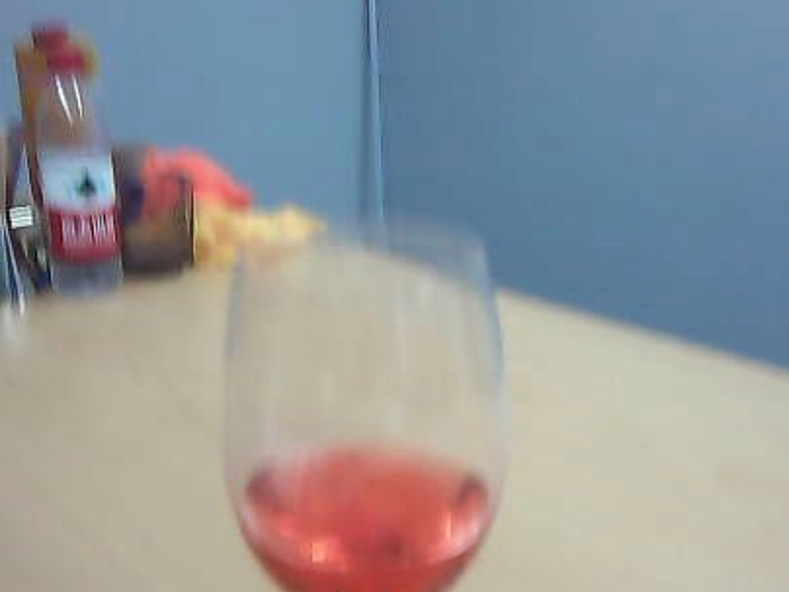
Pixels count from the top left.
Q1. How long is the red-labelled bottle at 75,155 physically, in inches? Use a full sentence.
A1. The estimate for the length of the red-labelled bottle at 75,155 is 10.2 inches.

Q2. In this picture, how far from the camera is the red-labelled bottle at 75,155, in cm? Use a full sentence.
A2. The red-labelled bottle at 75,155 has a depth from the camera of 92.7 centimetres.

